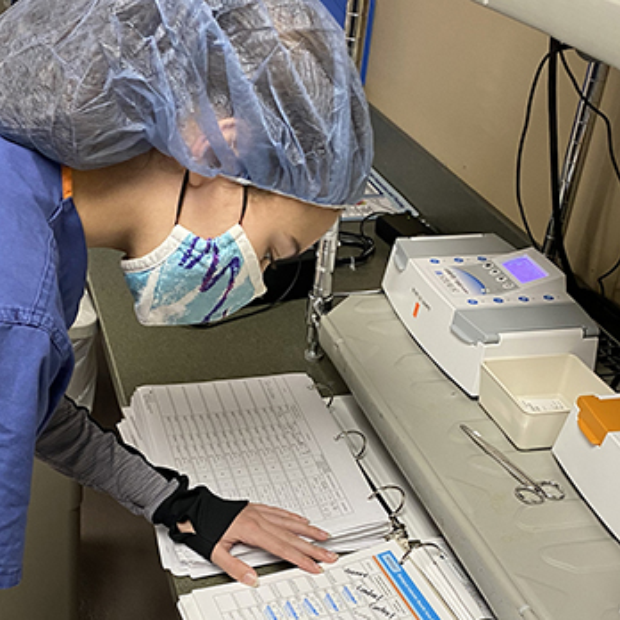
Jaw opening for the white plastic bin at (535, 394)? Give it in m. Something like 0.120 m.
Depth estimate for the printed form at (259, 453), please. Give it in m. The camera is 1.287 m from the printed form at (259, 453).
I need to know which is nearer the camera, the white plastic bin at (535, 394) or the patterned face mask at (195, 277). The nearer one is the patterned face mask.
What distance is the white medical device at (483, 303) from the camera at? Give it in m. It's roughly 1.275 m from the lens.
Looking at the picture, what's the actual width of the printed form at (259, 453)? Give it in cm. Around 22.3 cm across.
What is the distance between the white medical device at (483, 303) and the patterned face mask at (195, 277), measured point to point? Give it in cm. The distance is about 36.4 cm.
